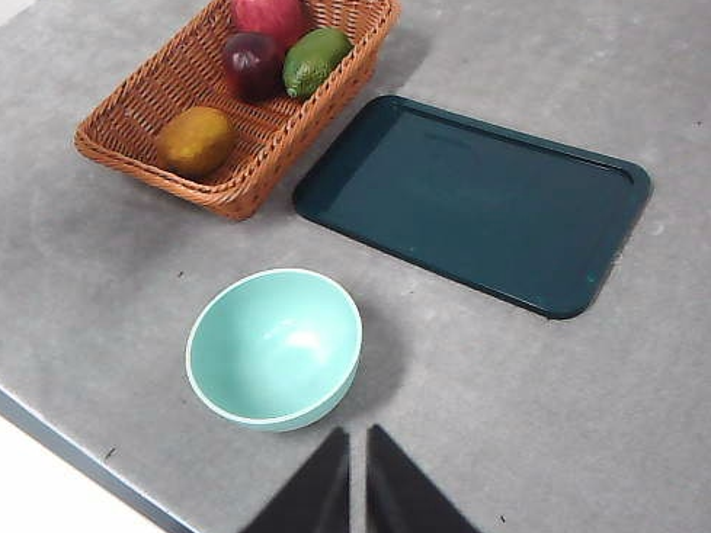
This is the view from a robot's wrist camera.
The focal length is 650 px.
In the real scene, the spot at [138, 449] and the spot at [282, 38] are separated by 414 millimetres, point to point.
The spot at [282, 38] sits 657 millimetres from the camera.
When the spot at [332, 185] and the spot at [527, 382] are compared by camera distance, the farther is the spot at [332, 185].
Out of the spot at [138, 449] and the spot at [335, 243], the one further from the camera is the spot at [335, 243].
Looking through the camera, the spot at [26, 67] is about 771 millimetres away.
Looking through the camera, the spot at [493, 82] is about 646 millimetres away.
